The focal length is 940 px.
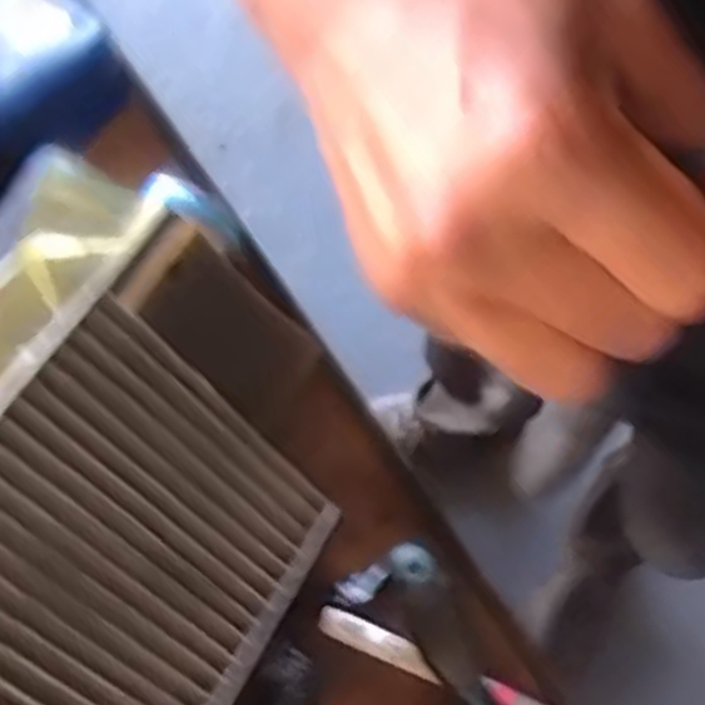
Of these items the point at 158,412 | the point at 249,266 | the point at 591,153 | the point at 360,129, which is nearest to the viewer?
the point at 591,153

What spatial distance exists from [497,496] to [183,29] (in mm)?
977

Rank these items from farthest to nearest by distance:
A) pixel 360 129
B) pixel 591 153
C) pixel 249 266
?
pixel 249 266 → pixel 360 129 → pixel 591 153

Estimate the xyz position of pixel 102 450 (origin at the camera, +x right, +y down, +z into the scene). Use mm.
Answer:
(-121, 49, 470)

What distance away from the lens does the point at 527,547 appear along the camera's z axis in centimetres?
138.5

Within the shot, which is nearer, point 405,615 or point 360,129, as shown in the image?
point 360,129

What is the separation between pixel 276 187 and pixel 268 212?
0.042 metres

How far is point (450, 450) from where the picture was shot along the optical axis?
1.409 m

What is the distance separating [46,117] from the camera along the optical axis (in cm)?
59.7

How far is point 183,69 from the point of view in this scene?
5.560 feet

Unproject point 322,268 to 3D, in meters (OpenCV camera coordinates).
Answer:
(-0.046, -0.139, 1.613)

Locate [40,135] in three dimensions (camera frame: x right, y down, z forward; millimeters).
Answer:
(-185, -128, 595)

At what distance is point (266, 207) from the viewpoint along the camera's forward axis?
1581 mm

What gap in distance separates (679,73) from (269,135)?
1.380 meters

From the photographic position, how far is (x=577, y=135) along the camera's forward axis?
19.4cm

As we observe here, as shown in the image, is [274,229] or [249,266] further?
[274,229]

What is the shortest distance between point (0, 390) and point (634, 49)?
32.2cm

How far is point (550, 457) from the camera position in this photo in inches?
11.10

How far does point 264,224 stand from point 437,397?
0.496m

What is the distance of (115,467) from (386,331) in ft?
3.937

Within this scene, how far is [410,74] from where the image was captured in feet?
0.697

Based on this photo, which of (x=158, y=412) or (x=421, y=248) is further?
(x=158, y=412)

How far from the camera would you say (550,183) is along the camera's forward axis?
0.196 m
